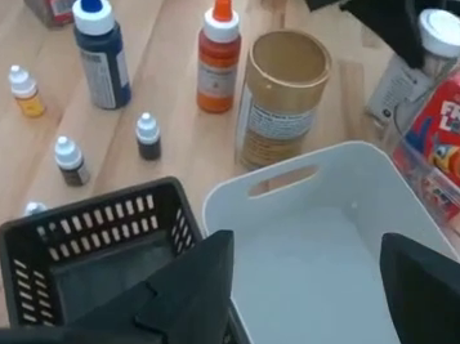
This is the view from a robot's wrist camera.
Measured sideways from the fingers, the position of the tan-lidded can at (282, 90) is 0.7 centimetres left.
The fingertips would draw level with the grey tray at (318, 249) after a forward move of 19.5 centimetres.
The in-plane displacement between the gripper axis and the grey tray at (318, 249) amounts to 2.2 centimetres right and 11.6 centimetres down.
Projected onto the approach axis, the distance from the fingertips to the tan-lidded can at (282, 90) comes to 18.5 centimetres.
